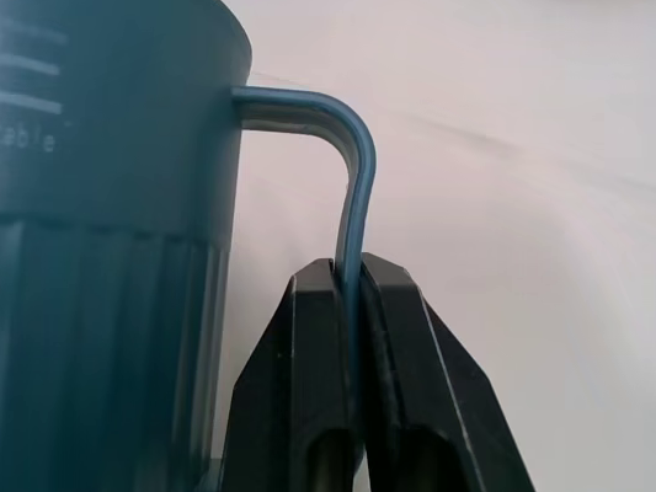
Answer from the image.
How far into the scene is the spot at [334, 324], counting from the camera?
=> 68 mm
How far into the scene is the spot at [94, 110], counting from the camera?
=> 68 mm
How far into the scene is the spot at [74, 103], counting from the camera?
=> 66 mm
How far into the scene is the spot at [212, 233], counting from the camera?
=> 84 mm
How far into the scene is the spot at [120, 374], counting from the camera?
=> 69 mm
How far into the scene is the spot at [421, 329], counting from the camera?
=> 68 mm
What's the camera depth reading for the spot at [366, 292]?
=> 78 mm
